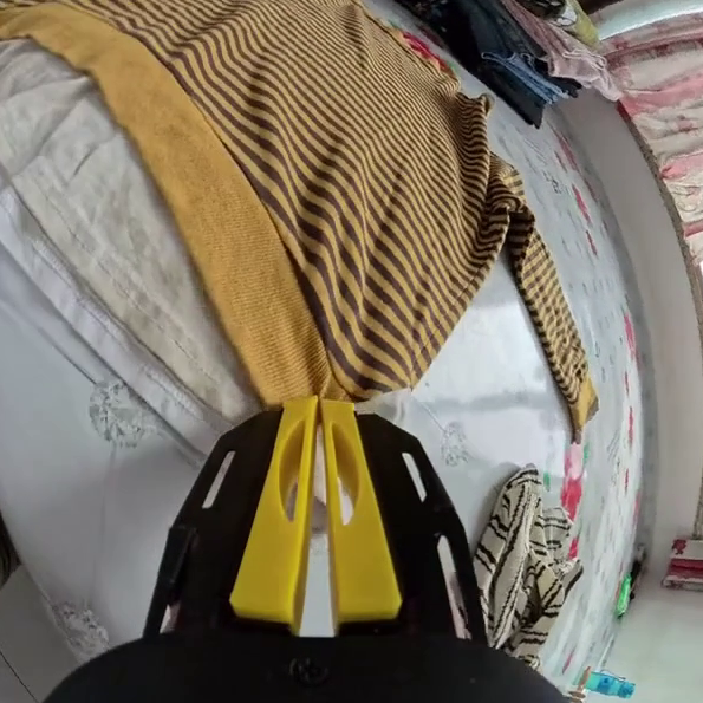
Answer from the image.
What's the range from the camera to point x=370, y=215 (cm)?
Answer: About 31.9 centimeters
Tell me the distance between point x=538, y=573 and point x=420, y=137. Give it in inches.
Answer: About 24.7 inches
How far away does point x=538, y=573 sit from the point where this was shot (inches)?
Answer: About 14.5 inches
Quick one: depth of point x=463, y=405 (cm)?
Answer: About 37.0 centimeters
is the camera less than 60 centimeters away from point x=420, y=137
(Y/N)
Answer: Y
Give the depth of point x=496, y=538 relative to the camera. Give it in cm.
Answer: About 35.3 centimeters
